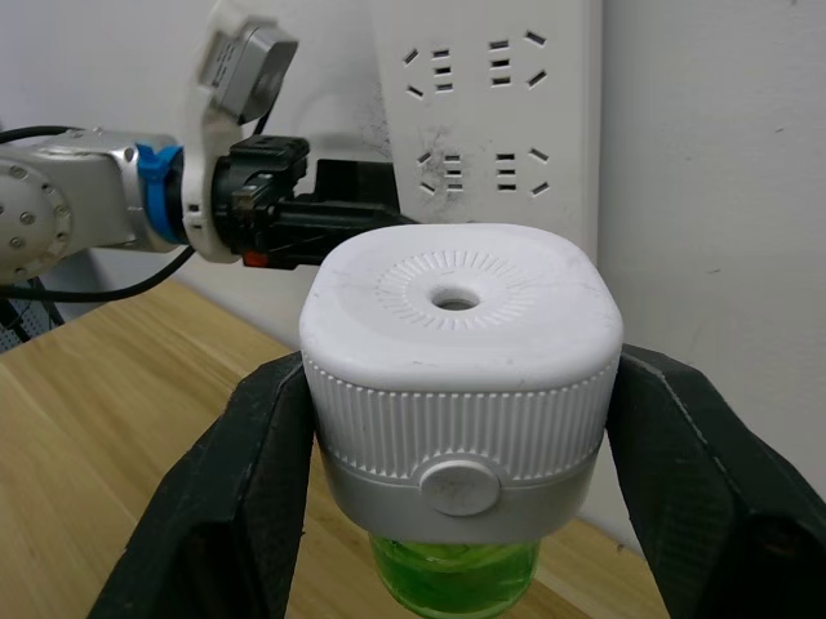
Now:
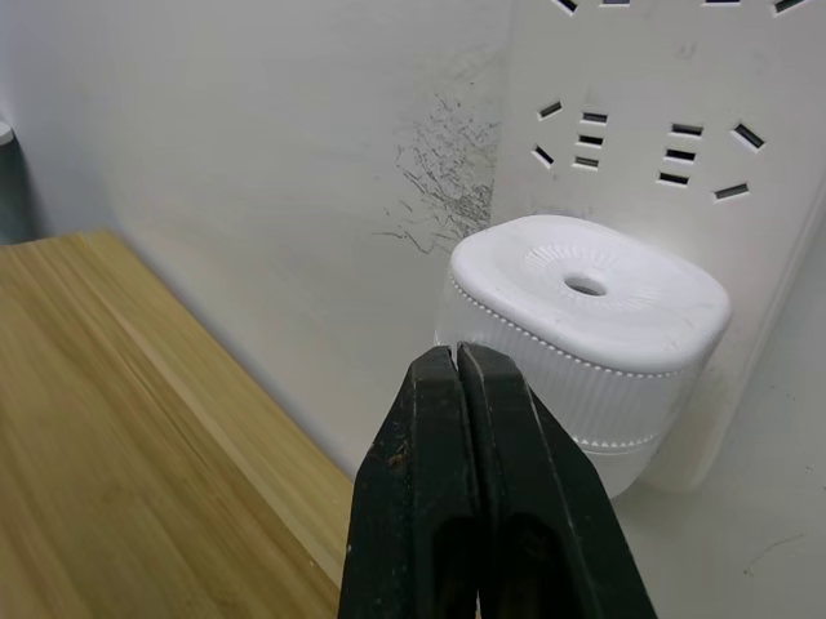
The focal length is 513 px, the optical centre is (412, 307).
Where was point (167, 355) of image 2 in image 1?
[238, 359]
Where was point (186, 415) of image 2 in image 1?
hidden
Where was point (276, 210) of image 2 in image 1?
hidden
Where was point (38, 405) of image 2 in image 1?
[149, 417]
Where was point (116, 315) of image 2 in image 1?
[191, 340]
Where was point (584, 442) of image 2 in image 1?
on the gripper
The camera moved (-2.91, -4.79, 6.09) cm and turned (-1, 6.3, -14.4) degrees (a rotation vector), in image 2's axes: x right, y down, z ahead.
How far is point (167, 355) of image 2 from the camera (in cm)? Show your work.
Match in image 1: (238, 359)
Lens distortion: small
Without the rotation = (238, 359) rotated by (1, -6.3, 14.4) degrees = (166, 298)
Disparity in y = 298 - 355 = -57 px
Pixels from centre = 298 - 307 = -9 px
Depth = (focal length * move down - pixels from centre * move ahead) / disparity = (513 * (-4.79) - (-9) * 6.09) / (-57) = (-2457.27 - (-54.81)) / (-57) = -2402.46 / (-57) = 42.1 cm
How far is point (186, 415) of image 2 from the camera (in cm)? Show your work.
Match in image 1: hidden, so can't triangulate
Depth ≈ 38.0 cm
